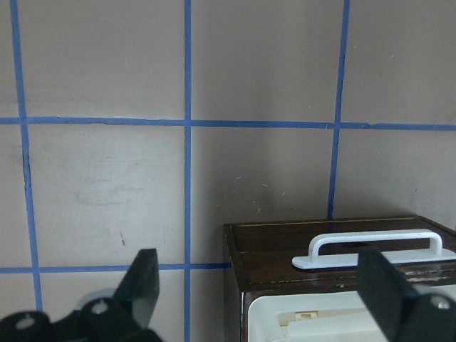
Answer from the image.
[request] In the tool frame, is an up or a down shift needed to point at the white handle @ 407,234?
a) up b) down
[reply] b) down
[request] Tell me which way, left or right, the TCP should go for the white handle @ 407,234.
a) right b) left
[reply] a) right
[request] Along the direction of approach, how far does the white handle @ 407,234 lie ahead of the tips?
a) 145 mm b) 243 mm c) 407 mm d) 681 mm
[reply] b) 243 mm
